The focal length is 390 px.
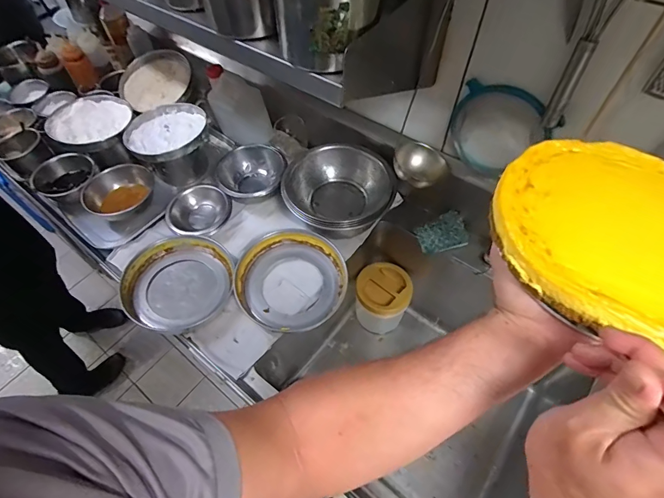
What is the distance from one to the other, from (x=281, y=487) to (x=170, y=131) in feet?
3.050

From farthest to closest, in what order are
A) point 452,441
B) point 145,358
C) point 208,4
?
1. point 145,358
2. point 452,441
3. point 208,4

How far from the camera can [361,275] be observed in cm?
104.7

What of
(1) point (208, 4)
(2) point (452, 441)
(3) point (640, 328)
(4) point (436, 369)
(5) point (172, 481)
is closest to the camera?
(5) point (172, 481)

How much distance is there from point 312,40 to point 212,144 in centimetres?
69.4

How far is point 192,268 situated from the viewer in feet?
2.873

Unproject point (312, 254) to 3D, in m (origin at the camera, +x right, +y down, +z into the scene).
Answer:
(-0.046, 0.013, 0.883)

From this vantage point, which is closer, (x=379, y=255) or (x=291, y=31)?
(x=291, y=31)

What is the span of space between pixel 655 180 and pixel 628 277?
123mm

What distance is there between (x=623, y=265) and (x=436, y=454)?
0.745m

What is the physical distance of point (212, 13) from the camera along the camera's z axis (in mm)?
585

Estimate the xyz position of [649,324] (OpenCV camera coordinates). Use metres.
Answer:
(0.224, 0.054, 0.295)

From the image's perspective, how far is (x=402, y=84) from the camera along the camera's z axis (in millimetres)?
680

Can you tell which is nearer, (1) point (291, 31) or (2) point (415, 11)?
(1) point (291, 31)

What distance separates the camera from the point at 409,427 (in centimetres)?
34.1

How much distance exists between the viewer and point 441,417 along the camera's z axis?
34.0 centimetres

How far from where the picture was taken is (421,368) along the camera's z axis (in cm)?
35.0

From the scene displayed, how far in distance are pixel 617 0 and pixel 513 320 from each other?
46.4cm

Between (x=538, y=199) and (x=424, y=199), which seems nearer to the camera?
(x=538, y=199)

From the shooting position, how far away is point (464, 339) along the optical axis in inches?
13.79

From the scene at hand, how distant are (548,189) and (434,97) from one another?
505 mm

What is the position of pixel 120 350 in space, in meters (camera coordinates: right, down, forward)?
(-0.891, 0.424, 1.581)

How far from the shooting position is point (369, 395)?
13.79 inches
